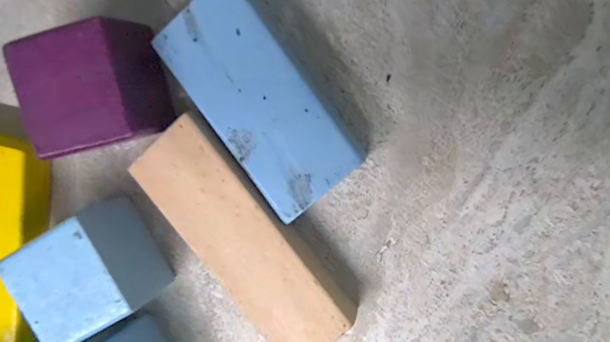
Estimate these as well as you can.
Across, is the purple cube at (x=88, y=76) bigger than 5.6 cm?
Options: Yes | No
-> No
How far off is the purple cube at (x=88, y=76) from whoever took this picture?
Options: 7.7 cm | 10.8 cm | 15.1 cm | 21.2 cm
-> 15.1 cm
